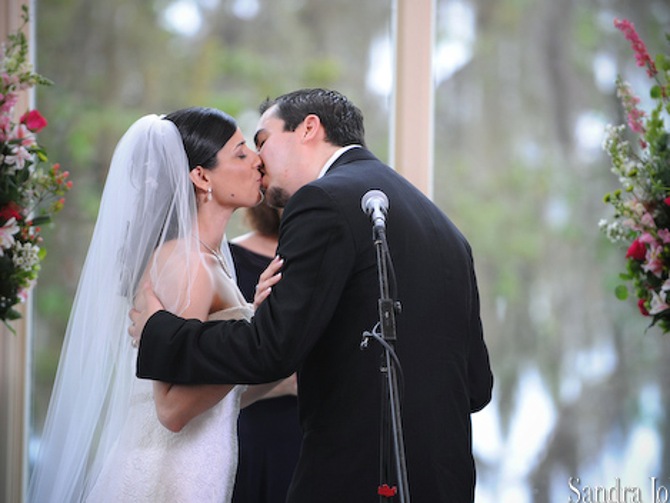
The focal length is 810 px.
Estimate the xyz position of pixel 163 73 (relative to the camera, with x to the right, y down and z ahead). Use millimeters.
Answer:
(-877, -909, 4130)

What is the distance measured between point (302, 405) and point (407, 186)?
65 cm

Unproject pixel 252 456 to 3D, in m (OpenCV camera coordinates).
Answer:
(-0.31, 0.77, 3.03)

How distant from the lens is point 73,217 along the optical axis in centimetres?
406

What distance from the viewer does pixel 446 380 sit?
2.04 m

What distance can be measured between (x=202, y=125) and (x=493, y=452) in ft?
8.21

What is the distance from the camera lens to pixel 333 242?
1956mm

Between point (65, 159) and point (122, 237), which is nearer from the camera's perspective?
point (122, 237)

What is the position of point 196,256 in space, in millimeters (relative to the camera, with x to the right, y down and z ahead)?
(-385, 14, 2244)

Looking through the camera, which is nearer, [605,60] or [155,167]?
[155,167]

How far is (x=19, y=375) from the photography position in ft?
12.8

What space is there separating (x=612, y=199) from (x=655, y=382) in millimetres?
1396

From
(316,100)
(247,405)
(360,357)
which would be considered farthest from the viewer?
(247,405)

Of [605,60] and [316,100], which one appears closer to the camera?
[316,100]

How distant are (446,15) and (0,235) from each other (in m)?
2.52

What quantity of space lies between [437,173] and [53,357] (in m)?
2.15

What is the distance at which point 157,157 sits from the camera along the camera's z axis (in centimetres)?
230

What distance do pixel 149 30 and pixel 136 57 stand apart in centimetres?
15

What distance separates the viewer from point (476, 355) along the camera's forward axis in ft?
7.72

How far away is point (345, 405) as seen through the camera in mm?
1977

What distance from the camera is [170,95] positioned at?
13.6 ft

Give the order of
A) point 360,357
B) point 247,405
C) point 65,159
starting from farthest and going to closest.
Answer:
point 65,159
point 247,405
point 360,357

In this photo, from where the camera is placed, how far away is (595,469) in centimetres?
411
